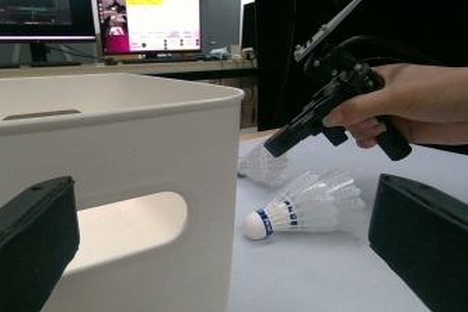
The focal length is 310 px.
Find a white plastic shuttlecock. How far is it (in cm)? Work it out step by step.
Position in the image: (303, 210)
Edges: (299, 177), (305, 231)
Span in pixels = √((305 − 299)² + (231 − 177)²) = 54 px
Actual span ≈ 5.3 cm
Depth = focal length × actual span / span in pixels = 310 × 5.3 / 54 = 30.4 cm
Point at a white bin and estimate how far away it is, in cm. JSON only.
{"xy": [146, 147], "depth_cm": 12.3}
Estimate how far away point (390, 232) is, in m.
0.082
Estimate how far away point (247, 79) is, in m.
1.694
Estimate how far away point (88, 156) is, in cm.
11.2
